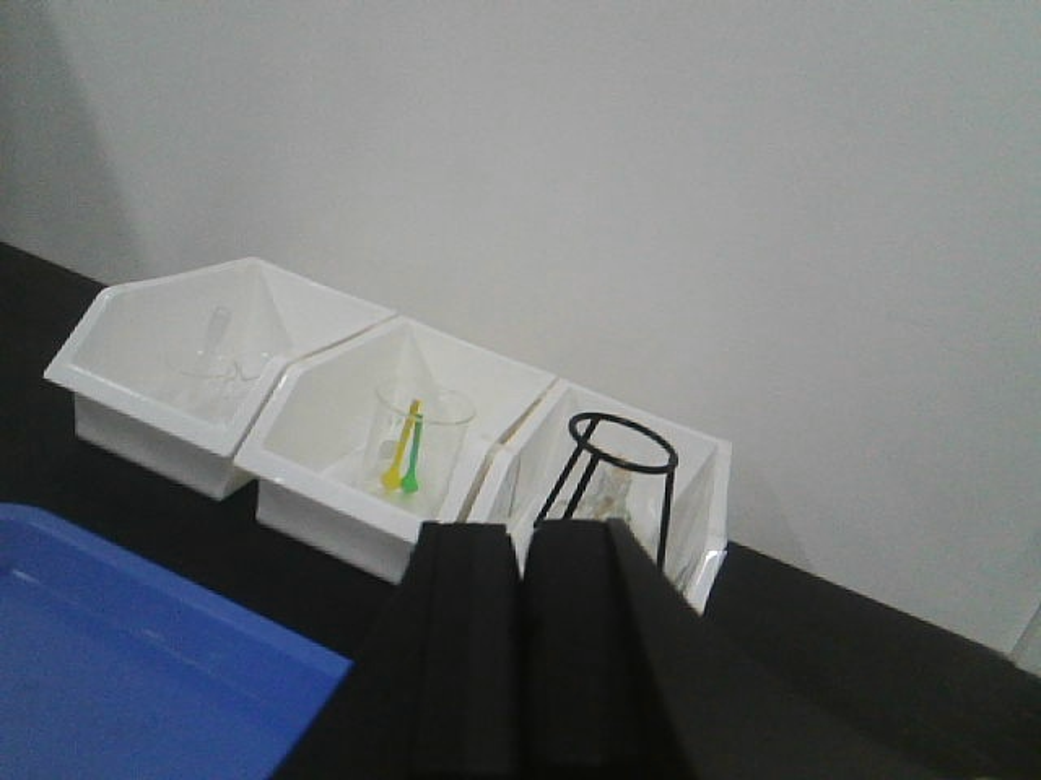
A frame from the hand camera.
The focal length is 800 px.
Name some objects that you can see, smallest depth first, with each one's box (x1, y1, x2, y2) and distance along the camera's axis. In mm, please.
blue plastic tray: [0, 504, 350, 780], 430 mm
clear plastic cup: [359, 379, 475, 520], 583 mm
white plastic bin: [468, 380, 732, 611], 591 mm
white plastic bin: [237, 317, 553, 582], 610 mm
black wire stand: [535, 413, 678, 569], 626 mm
white plastic bin: [44, 258, 394, 499], 669 mm

